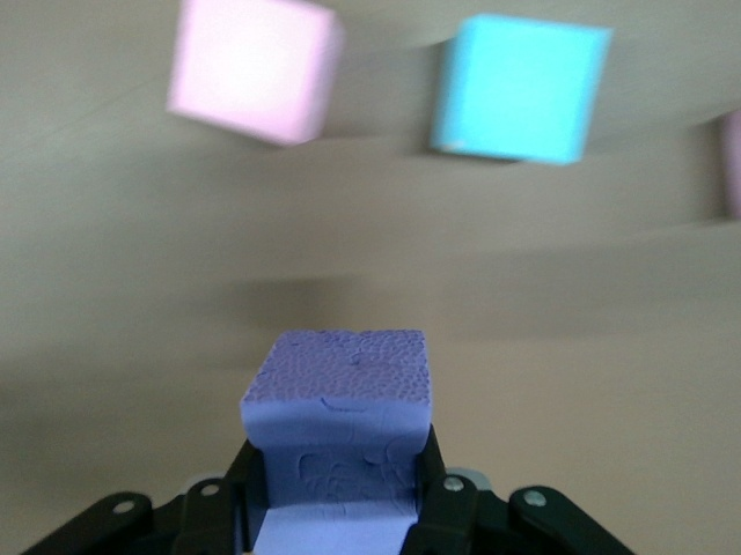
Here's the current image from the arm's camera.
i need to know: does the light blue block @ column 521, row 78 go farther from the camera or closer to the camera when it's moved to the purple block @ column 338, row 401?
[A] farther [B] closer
B
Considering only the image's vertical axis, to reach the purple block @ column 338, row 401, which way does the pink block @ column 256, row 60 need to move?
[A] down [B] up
A
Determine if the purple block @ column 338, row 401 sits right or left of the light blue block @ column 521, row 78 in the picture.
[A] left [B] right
A
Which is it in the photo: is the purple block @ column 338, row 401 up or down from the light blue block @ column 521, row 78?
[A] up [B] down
B
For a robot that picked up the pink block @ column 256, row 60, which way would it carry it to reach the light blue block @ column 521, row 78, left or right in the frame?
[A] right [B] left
A
